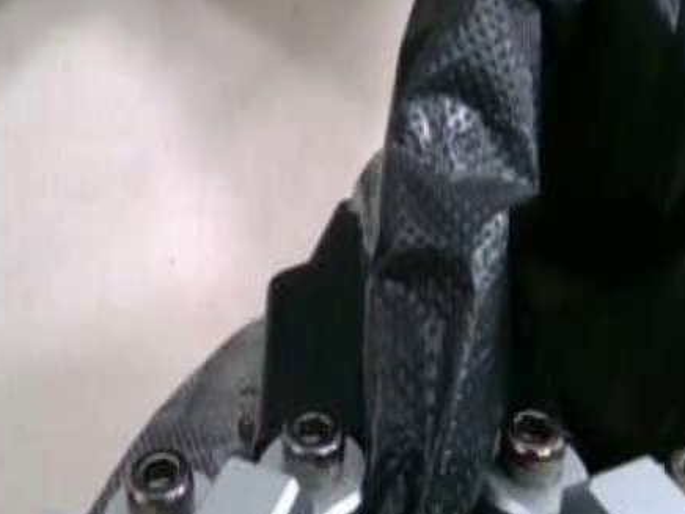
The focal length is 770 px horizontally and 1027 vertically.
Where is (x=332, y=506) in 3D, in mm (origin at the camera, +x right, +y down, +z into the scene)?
(-1, 23, 96)

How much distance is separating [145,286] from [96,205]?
49 mm

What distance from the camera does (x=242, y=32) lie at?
40.8 centimetres

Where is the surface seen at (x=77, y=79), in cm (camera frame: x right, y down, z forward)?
(-13.6, -6.8, 38.7)

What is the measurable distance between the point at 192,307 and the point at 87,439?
93 mm

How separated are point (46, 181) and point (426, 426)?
1.145 ft

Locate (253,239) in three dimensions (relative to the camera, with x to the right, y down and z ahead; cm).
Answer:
(-5.3, -0.8, 45.7)

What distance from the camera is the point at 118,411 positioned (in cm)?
47.1

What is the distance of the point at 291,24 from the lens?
16.38 inches

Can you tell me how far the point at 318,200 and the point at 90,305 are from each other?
14.1cm

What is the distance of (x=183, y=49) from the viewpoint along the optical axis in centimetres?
40.1

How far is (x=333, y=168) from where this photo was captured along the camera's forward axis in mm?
457

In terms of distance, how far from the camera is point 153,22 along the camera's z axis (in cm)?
39.0

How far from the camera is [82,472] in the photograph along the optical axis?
479 mm

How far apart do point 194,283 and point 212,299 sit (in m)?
0.015

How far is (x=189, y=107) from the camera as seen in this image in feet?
1.358

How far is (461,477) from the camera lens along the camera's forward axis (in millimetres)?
98

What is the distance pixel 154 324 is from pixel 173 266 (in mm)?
31
